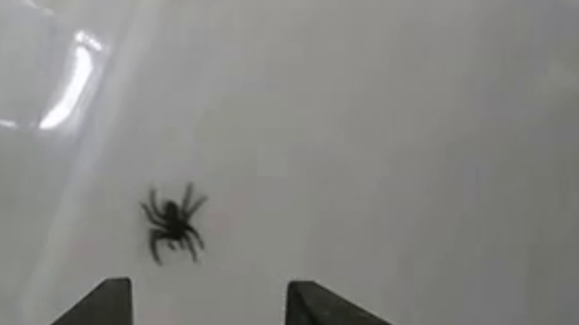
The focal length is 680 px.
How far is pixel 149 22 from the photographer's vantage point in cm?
26.4

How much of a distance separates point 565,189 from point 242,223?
18.9cm

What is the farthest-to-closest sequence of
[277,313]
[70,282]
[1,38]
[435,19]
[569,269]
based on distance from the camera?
[569,269] → [435,19] → [277,313] → [70,282] → [1,38]

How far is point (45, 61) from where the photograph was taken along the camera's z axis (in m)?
0.243

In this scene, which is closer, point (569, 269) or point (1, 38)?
point (1, 38)

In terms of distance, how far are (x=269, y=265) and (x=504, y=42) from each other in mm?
162

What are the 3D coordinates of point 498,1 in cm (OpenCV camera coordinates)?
(9.7, -7.7, 35.5)

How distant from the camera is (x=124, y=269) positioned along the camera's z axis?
26.6cm

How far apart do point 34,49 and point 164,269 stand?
102 mm

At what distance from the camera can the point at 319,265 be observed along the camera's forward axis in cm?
31.4

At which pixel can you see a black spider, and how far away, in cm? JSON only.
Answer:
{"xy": [173, 221], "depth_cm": 27.5}

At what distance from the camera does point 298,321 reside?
9.9 centimetres

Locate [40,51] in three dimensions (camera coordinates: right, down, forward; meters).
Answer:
(-0.092, -0.042, 0.243)

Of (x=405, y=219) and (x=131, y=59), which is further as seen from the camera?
(x=405, y=219)

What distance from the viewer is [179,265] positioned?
0.912 feet

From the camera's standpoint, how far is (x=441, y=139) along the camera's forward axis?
0.344m

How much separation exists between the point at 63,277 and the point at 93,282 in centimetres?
1.2

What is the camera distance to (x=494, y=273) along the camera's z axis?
0.369 metres
